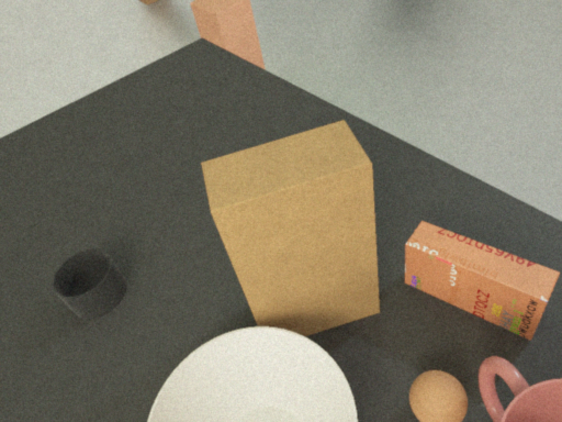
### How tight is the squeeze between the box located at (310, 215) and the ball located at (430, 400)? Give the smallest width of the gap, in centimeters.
7 cm

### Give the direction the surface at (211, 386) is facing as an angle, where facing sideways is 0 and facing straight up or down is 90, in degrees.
34°

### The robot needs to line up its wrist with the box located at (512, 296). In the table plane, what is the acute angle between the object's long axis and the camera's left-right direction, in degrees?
38°

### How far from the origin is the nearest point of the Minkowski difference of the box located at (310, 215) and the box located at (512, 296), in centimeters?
3 cm

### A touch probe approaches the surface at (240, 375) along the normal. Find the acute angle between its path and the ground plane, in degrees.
35°

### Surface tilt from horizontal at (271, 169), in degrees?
0°

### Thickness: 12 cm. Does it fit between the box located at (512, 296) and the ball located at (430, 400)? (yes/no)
no

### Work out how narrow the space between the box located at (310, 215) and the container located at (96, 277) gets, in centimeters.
14 cm

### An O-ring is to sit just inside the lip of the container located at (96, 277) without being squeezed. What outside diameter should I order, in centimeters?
6 cm

